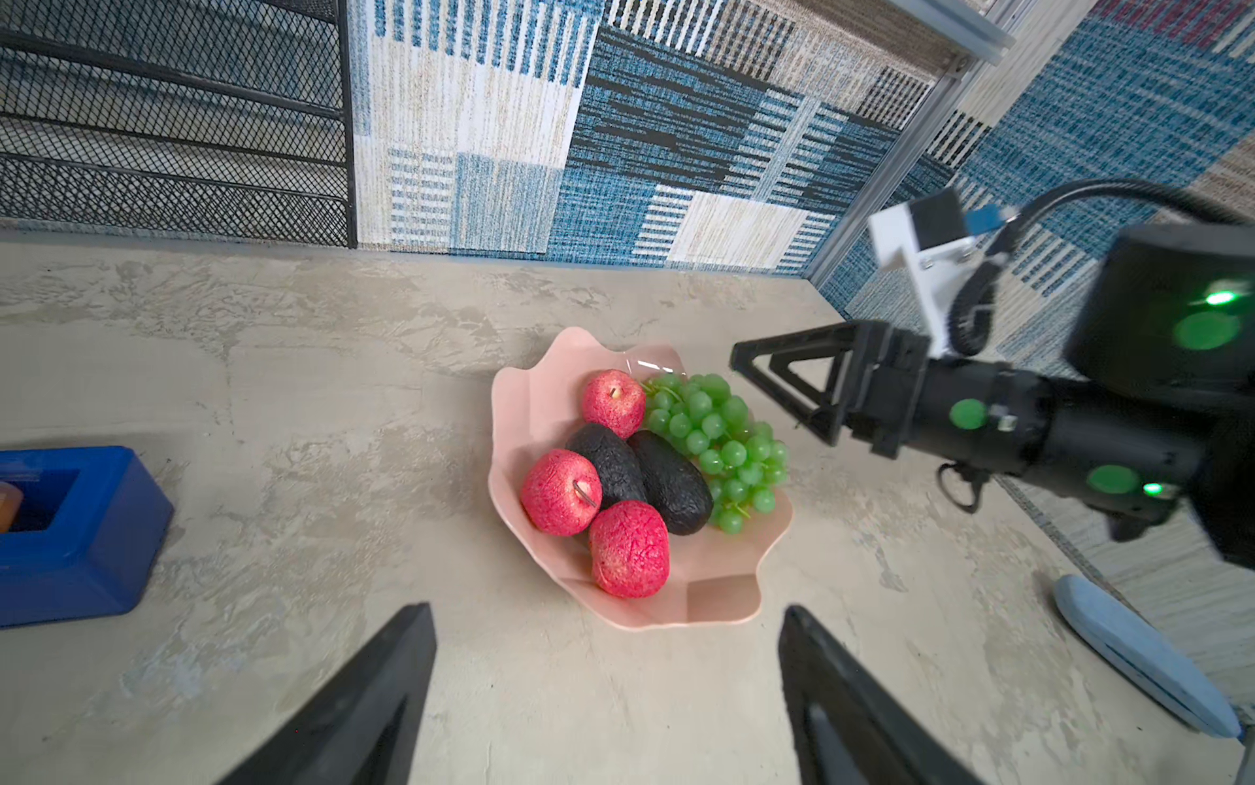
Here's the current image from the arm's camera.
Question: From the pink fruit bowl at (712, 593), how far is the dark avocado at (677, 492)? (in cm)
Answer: My estimate is 7.0 centimetres.

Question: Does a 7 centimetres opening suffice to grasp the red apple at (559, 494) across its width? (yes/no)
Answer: yes

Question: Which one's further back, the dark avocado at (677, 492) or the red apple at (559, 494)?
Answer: The dark avocado lies farther out.

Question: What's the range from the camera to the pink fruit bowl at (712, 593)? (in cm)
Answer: Its depth is about 30.6 centimetres.

